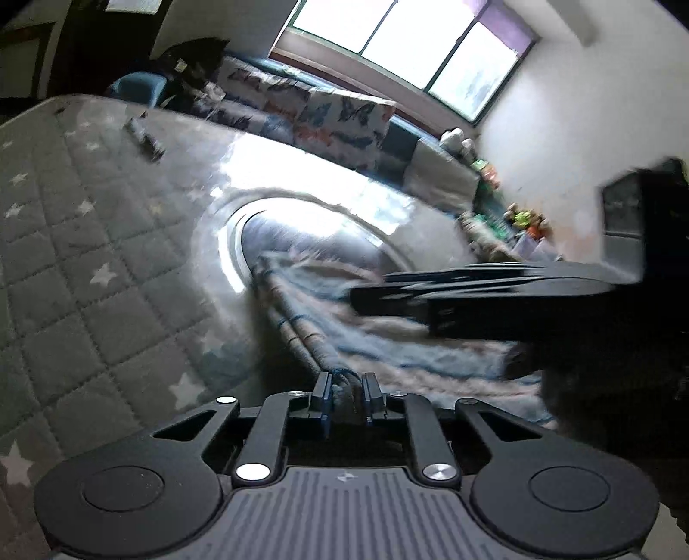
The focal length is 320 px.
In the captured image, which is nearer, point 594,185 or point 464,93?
point 594,185

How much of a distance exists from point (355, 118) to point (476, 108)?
177.9 cm

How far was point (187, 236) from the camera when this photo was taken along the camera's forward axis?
0.29m

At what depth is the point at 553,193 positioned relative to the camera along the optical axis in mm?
1962

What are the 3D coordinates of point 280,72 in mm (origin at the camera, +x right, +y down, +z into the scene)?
(-418, -1417, 1572)

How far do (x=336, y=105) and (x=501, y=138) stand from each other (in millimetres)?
1738

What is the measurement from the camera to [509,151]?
7.860 ft

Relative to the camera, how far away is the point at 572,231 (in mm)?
1802

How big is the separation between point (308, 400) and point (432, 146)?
2.36m

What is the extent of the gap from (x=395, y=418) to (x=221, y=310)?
19.9 centimetres

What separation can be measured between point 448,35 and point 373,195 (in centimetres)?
283.8

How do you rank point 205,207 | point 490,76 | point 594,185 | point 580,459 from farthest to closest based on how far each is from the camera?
point 490,76
point 594,185
point 205,207
point 580,459

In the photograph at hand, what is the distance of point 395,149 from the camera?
80.35 inches

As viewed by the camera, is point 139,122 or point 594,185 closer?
point 139,122

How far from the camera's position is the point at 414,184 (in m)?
2.06

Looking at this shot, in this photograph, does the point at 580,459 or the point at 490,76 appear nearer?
the point at 580,459

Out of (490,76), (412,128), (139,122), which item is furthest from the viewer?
(490,76)

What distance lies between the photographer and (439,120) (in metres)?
2.63

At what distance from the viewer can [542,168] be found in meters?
2.07

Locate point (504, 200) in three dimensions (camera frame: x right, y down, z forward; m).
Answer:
(1.312, -0.871, 2.397)

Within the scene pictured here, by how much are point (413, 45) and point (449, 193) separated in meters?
1.54

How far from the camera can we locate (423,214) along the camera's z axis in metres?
0.69

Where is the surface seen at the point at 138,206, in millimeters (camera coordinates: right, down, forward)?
(-222, -103, 278)
